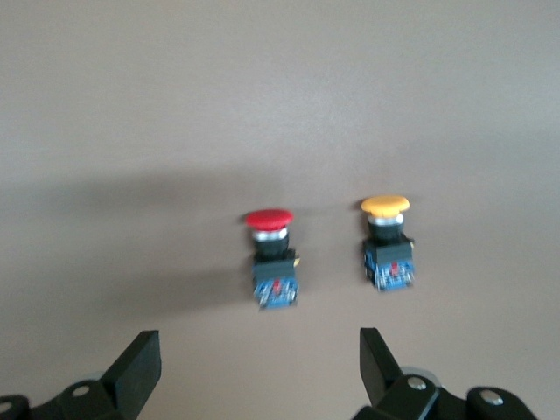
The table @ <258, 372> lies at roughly 12.3 in from the camera.
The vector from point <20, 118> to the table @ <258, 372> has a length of 11.3 in.
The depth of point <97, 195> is 10.5 in.
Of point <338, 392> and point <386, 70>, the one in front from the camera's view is point <386, 70>.
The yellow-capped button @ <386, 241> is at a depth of 11.0 in.
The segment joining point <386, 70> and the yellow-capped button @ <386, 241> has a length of 5.6 in.
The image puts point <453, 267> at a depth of 12.6 in.
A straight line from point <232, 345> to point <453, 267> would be 8.6 in long.
